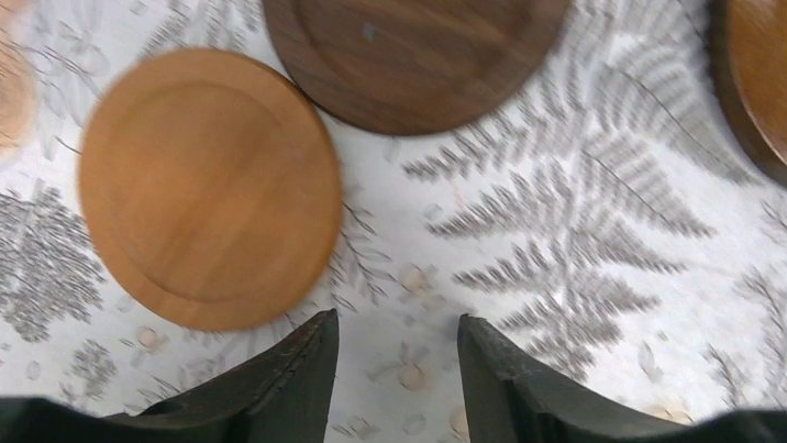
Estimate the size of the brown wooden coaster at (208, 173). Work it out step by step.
Actual size: about 8.8 cm
Edge pixels: (172, 52), (250, 325)
Size in the image = sqrt((250 - 172)^2 + (325 - 52)^2) = 284 px
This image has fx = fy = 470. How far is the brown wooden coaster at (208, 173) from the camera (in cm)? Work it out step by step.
Depth = focal length * actual size / size in the image = 470 * 8.8 / 284 = 14.6 cm
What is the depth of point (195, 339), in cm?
16.8
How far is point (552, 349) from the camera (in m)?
0.151
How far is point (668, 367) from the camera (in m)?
0.147
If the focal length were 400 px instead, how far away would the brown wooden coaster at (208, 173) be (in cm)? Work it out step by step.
Depth = focal length * actual size / size in the image = 400 * 8.8 / 284 = 12.4 cm
